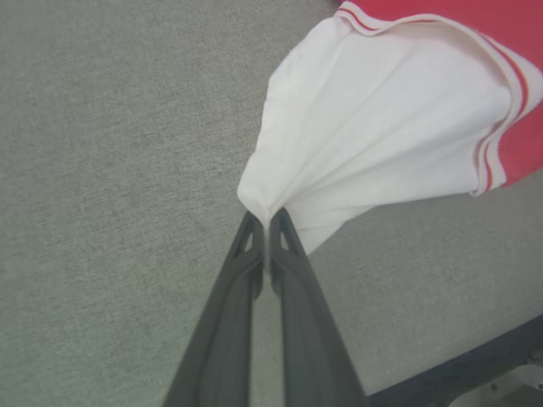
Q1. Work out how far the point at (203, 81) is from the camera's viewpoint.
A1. Approximately 18 cm.

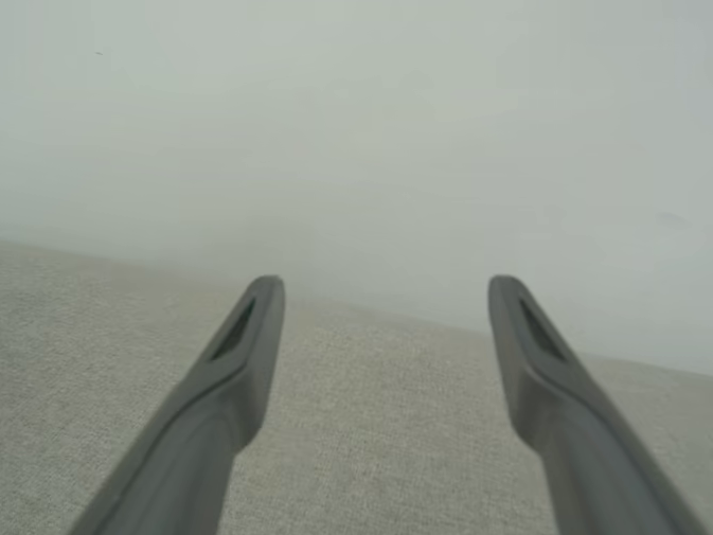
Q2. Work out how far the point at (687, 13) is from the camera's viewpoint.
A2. Approximately 44 cm.

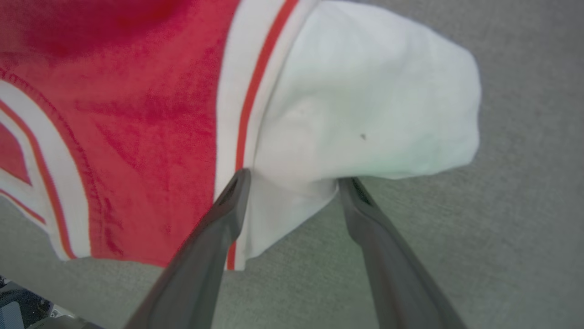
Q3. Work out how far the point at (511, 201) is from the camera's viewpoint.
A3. Approximately 12 cm.

